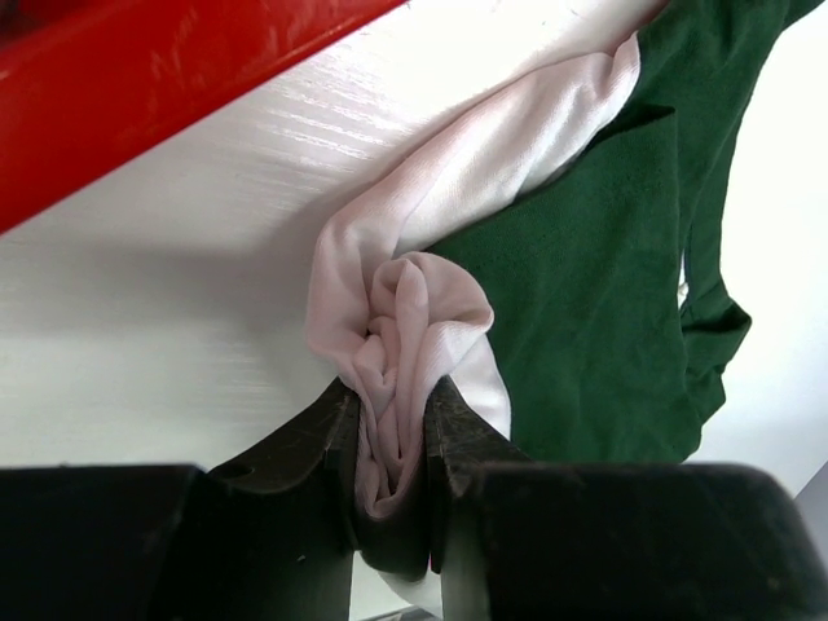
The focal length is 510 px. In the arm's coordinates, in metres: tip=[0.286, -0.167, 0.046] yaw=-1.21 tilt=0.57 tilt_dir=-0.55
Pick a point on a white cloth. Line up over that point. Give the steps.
White cloth: at (404, 322)
Where the gripper would land: (351, 313)
Gap right in the picture ~ 0.000 m
Gap up in the picture ~ 0.022 m
Picture right, in the arm's axes = (cos(yaw), sin(yaw)) = (cos(-1.21), sin(-1.21)) = (0.353, -0.936)
Picture up, in the arm's axes = (-sin(yaw), cos(yaw)) = (0.936, 0.353)
Move = gap right * picture right + gap up * picture up = 0.000 * (0.353, -0.936) + 0.022 * (0.936, 0.353) = (0.021, 0.008) m
New position = tip + move = (0.286, -0.167) + (0.021, 0.008) = (0.307, -0.159) m
Distance to move = sqrt(0.021**2 + 0.008**2) = 0.022 m
Lined up before moving (within 0.02 m)? 0.022 >= 0.02, so no
